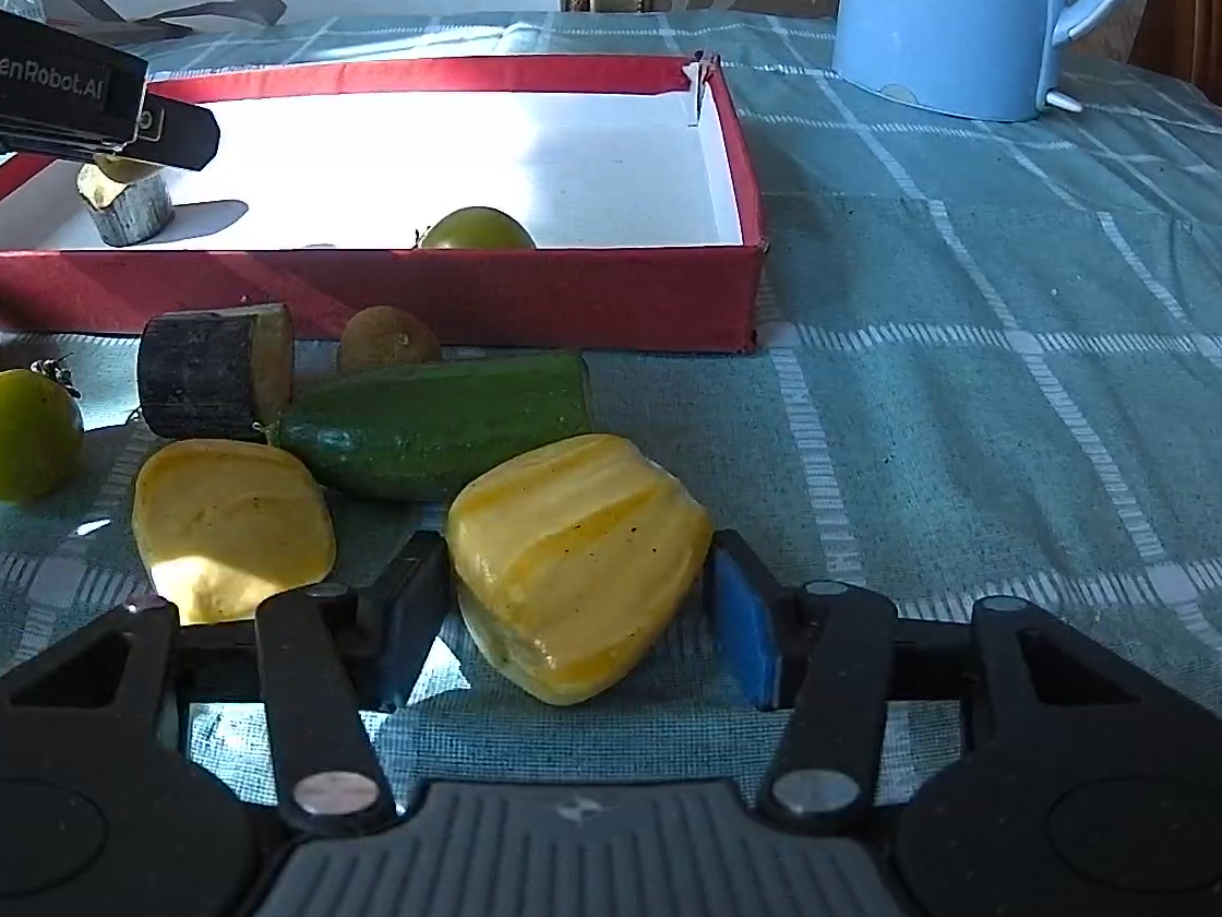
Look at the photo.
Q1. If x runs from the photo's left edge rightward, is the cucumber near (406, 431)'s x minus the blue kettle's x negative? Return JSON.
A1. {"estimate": "yes"}

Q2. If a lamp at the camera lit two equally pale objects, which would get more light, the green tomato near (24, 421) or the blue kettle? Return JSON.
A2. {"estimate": "the green tomato"}

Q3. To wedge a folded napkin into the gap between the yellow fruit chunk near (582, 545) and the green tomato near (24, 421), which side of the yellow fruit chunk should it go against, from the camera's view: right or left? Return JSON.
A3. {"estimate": "left"}

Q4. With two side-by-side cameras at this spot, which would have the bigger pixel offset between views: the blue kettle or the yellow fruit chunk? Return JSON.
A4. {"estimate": "the yellow fruit chunk"}

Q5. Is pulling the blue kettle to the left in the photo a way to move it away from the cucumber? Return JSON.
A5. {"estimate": "no"}

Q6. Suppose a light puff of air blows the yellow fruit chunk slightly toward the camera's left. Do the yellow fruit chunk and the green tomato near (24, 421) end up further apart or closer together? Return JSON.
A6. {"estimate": "closer together"}

